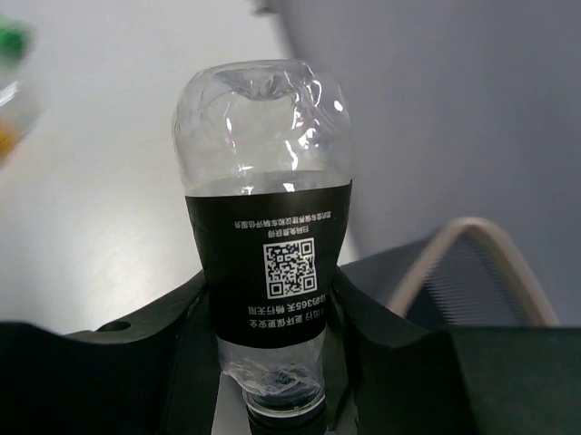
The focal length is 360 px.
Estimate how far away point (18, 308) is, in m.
0.362
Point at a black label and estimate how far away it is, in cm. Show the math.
Pixel: (269, 246)
Opposite edges: (268, 193), (281, 346)
Size in the image = √((281 − 268)² + (346 − 193)²) = 154 px
True size ≈ 4.4 cm
Distance from the camera = focal length × true size / size in the image = 360 × 4.4 / 154 = 10.3 cm
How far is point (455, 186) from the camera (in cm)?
52.7
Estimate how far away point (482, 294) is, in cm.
37.8
